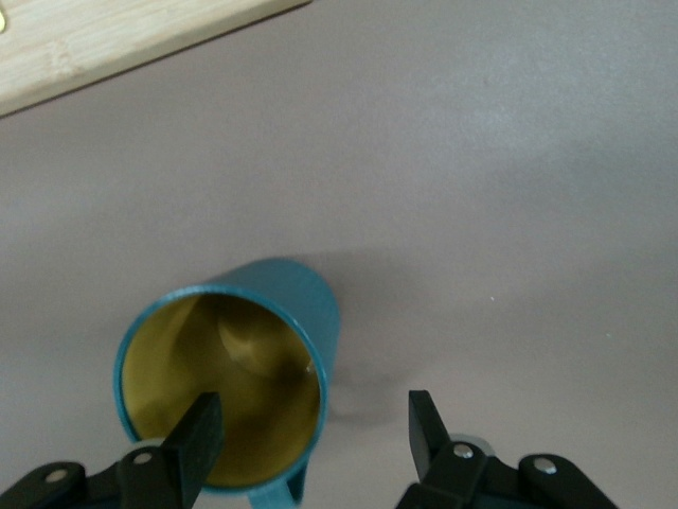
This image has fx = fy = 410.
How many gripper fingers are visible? Two fingers
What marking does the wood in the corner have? It has a pale, light wood grain.
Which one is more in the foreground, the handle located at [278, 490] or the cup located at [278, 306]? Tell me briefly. Should be the cup.
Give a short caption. Blue mug near a gripper
